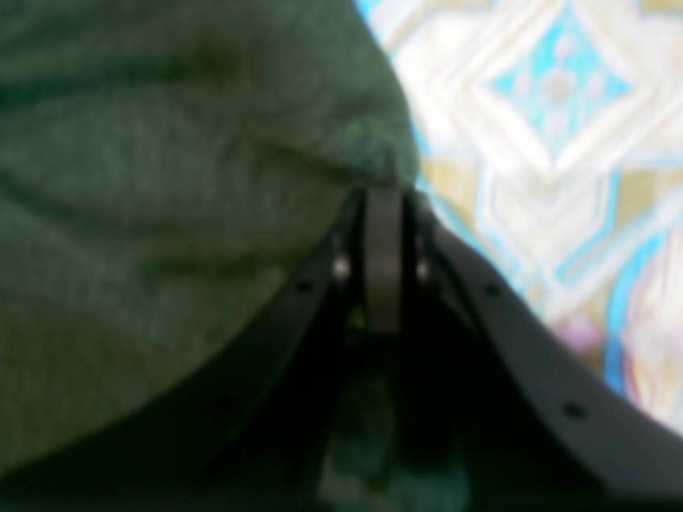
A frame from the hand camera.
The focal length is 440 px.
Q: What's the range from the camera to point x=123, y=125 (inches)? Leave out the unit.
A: 5
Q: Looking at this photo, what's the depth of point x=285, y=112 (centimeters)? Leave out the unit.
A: 11
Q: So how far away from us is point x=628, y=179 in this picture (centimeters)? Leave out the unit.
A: 11
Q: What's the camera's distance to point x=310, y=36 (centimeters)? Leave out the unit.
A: 11
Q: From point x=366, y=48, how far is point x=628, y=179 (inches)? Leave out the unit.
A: 3
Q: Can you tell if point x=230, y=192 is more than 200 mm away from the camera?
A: Nope.
